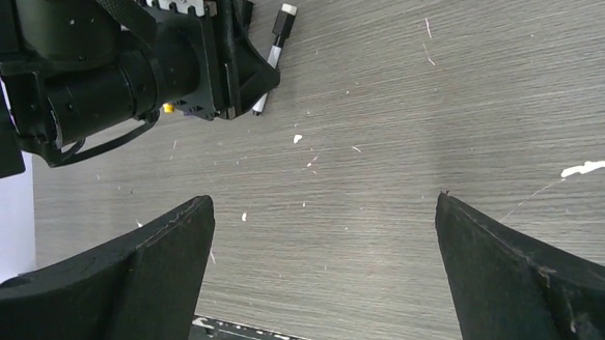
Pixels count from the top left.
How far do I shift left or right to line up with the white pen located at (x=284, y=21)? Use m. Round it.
left 0.04 meters
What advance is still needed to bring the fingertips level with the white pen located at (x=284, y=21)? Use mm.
258 millimeters
